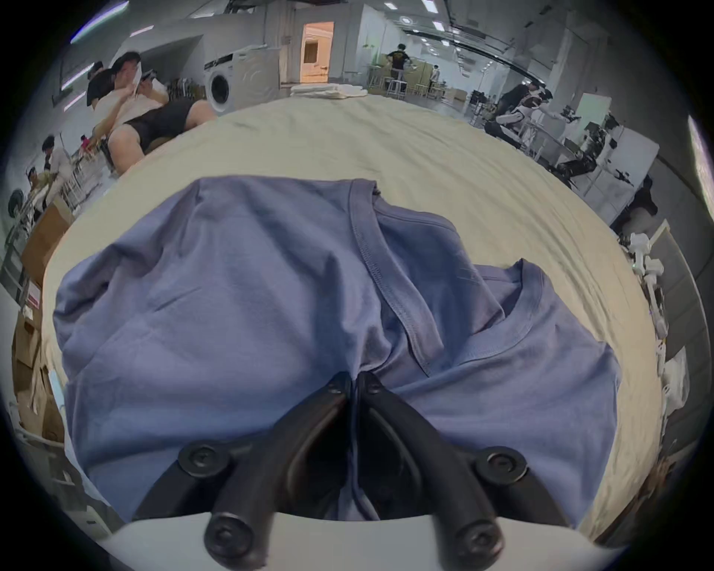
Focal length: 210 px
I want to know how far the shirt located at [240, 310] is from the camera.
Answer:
Looks like 0.131 m.
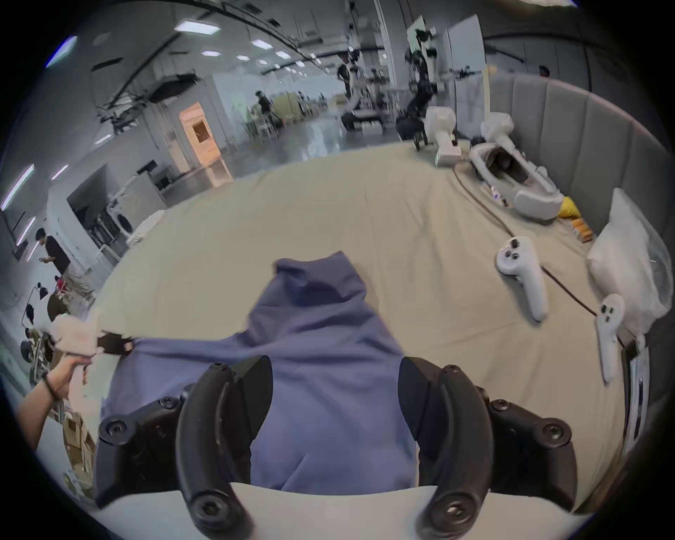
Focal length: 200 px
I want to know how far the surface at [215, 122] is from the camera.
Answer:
Looks like 4.508 m.
